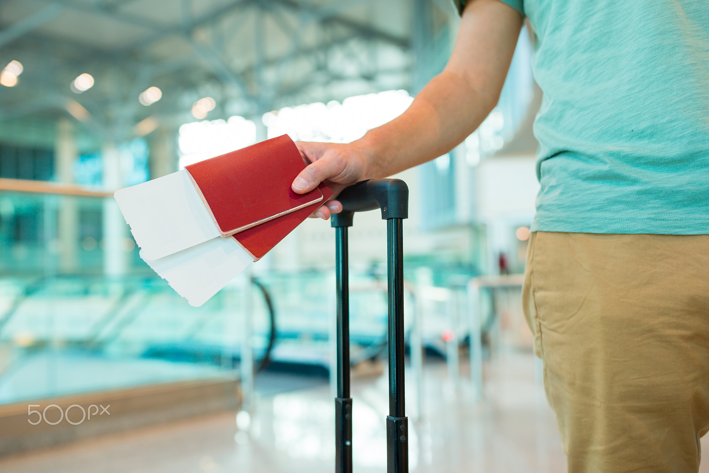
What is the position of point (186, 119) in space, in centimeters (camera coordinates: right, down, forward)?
(-477, -331, 1443)

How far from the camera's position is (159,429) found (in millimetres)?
2793

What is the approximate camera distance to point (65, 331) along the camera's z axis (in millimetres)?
2957

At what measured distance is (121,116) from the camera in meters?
13.4

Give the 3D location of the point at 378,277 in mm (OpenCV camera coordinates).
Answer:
(213, 360, 4492)

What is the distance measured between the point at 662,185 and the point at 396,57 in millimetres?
12379

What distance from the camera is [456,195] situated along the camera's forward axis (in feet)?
27.2

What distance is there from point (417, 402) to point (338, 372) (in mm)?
2263

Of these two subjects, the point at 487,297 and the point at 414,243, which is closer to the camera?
the point at 487,297

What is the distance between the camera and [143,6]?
32.9 feet

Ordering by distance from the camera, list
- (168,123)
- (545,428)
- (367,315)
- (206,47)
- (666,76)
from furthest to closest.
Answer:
(168,123) → (206,47) → (367,315) → (545,428) → (666,76)

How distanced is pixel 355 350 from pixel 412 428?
6.33 feet

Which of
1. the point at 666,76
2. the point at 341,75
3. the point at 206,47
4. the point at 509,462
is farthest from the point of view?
the point at 341,75

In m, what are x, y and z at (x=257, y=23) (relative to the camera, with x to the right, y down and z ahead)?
(-1.78, -3.91, 9.30)

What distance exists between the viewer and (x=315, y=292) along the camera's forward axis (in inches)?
205

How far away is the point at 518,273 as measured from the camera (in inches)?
261

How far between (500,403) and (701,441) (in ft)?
3.62

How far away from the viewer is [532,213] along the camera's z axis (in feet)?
20.3

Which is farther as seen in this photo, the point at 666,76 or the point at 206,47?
the point at 206,47

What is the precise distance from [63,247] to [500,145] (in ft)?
15.9

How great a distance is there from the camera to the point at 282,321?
5289 mm

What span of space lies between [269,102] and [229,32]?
114 inches
